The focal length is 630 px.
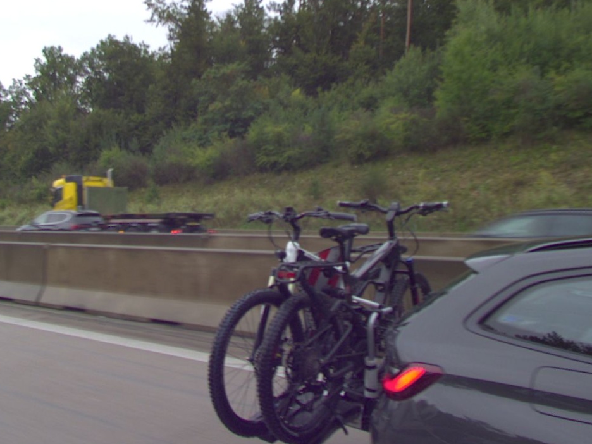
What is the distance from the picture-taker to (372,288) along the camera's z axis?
299 cm

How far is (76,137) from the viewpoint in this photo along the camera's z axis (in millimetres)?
71856

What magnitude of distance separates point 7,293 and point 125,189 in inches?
690

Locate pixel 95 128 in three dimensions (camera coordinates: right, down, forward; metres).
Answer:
(-24.81, -11.30, 75.07)

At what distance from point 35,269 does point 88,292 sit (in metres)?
1.48

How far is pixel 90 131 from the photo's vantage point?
73.0 meters

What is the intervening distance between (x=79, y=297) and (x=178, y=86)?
6851cm

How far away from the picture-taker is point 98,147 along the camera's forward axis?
242 ft

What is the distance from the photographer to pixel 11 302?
1033cm

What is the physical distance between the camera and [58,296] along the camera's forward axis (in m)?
9.73

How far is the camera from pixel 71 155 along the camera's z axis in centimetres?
7341

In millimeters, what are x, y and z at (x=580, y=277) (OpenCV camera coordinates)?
(952, 183, 2327)

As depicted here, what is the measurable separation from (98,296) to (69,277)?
747 millimetres

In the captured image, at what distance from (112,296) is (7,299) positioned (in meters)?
2.76

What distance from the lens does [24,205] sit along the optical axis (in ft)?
185

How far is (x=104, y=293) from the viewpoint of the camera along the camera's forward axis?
30.3 ft

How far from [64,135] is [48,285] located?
233 feet

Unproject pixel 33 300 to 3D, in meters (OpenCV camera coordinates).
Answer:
(-4.38, 1.28, 10.04)
